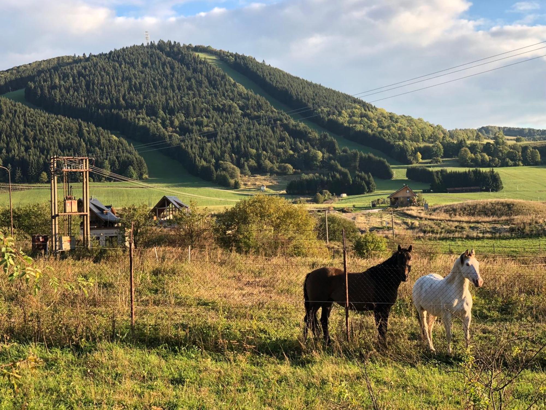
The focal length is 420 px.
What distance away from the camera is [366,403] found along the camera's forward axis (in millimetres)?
5535

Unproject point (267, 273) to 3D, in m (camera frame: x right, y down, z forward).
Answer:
(-0.19, 2.52, 15.68)

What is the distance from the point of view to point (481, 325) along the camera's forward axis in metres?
8.90

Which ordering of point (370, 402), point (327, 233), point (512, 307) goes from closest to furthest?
point (370, 402) → point (512, 307) → point (327, 233)

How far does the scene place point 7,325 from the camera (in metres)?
8.59

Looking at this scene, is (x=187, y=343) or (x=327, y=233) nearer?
(x=187, y=343)

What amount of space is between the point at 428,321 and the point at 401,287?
10.3 feet

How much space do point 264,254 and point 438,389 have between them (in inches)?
727

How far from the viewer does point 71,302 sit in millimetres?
10781

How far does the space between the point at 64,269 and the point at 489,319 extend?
1336 cm

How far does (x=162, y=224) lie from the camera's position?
3803 cm

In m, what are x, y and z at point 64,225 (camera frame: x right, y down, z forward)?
(-15.74, 1.55, 32.03)

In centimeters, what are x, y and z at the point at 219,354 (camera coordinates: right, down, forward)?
(-97, 270, 767)

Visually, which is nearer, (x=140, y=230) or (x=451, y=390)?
(x=451, y=390)

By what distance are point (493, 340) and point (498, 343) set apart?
0.65 metres

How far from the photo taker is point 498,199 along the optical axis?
72250mm

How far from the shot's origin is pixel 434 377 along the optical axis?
6387 millimetres

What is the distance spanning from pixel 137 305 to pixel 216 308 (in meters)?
2.11

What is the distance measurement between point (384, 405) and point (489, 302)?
718cm

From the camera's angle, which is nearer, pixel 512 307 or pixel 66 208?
pixel 512 307

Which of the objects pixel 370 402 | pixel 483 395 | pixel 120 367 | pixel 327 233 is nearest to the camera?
pixel 483 395

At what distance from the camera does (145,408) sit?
5.65m

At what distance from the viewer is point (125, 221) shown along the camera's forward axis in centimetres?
2928
